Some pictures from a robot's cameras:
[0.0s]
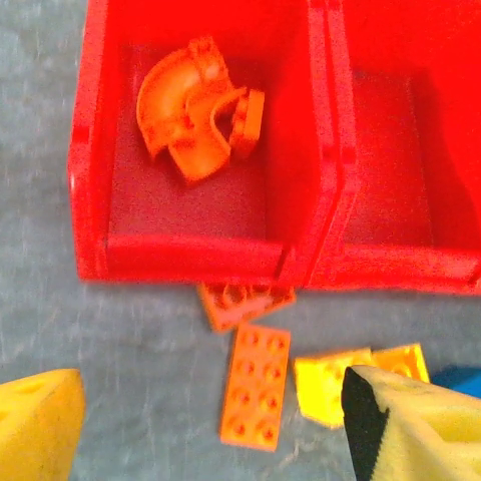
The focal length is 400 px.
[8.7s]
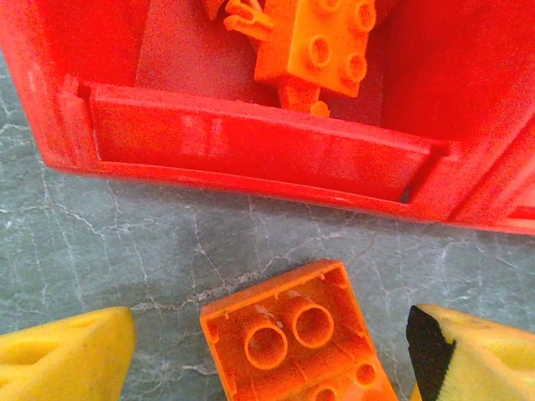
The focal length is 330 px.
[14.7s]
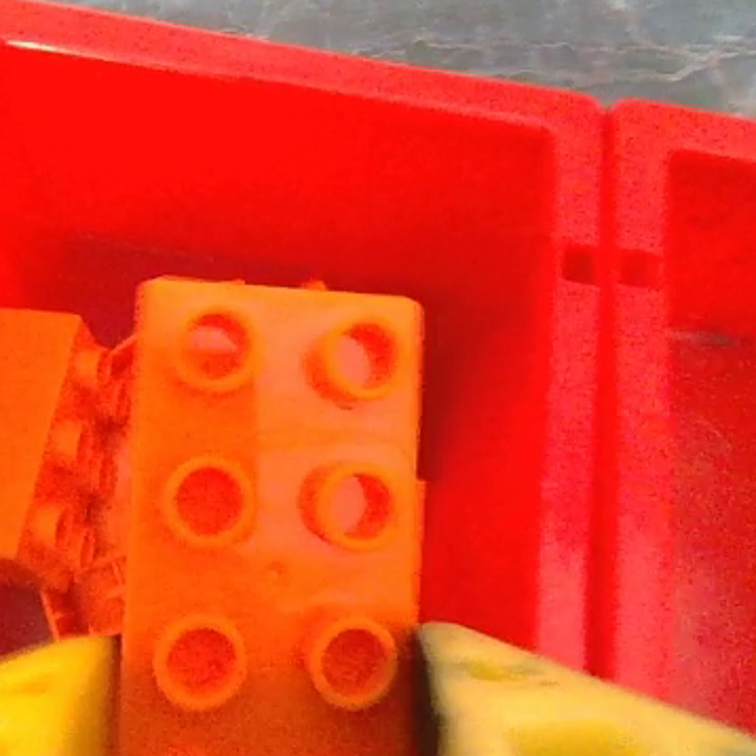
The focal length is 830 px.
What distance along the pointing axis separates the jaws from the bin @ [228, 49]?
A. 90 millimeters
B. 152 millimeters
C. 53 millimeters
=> A. 90 millimeters
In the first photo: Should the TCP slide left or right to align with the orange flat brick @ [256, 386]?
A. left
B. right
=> B. right
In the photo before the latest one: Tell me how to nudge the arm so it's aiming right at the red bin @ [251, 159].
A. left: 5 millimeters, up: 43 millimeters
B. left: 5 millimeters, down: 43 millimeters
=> A. left: 5 millimeters, up: 43 millimeters
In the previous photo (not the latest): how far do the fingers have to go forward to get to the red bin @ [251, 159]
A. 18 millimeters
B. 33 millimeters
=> A. 18 millimeters
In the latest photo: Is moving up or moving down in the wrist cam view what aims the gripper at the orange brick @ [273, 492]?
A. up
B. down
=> A. up
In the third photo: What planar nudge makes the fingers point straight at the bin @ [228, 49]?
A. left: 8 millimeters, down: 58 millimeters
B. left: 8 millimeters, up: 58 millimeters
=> B. left: 8 millimeters, up: 58 millimeters
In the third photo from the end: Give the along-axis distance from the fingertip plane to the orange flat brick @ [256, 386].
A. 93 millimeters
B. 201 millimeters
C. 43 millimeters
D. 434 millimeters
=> A. 93 millimeters
